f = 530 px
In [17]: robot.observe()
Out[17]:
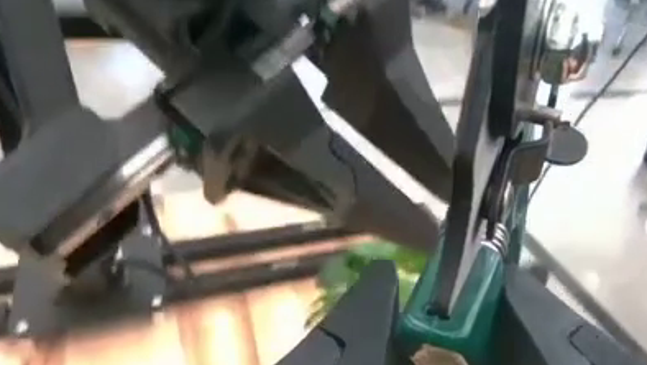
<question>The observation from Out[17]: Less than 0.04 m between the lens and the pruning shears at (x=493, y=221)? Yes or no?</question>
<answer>No</answer>
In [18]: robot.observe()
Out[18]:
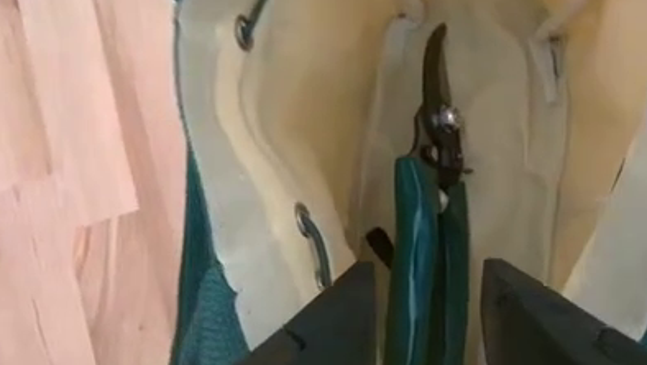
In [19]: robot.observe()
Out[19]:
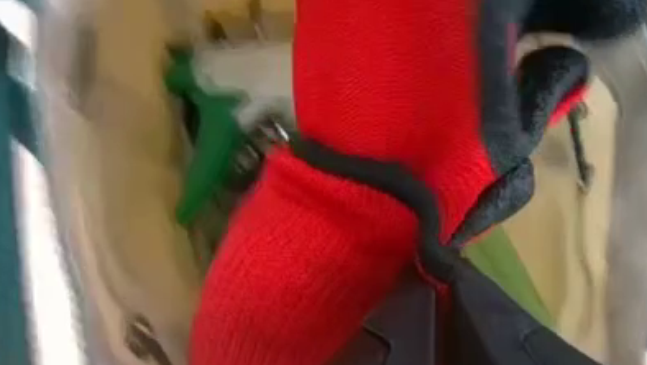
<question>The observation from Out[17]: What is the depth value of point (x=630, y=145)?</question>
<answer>Looks like 2.838 m.</answer>
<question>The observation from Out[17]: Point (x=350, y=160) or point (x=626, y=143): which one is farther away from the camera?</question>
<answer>Point (x=626, y=143) is the more distant one.</answer>
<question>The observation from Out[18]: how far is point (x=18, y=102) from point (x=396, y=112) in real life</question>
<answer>I get 0.221 m.</answer>
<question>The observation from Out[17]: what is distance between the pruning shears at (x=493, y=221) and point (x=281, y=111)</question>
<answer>roughly 0.075 m</answer>
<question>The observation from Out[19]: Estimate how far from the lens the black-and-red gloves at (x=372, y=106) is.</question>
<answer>Roughly 0.097 m.</answer>
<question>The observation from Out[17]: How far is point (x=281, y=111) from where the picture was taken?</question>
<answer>Point (x=281, y=111) sits about 0.147 m away.</answer>
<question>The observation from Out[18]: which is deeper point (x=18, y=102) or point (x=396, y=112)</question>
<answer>Point (x=18, y=102) is further away.</answer>
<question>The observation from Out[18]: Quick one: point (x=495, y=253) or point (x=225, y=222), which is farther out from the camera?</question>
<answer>I think point (x=495, y=253).</answer>
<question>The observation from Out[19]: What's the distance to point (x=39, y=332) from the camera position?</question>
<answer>Roughly 0.226 m from the viewpoint.</answer>
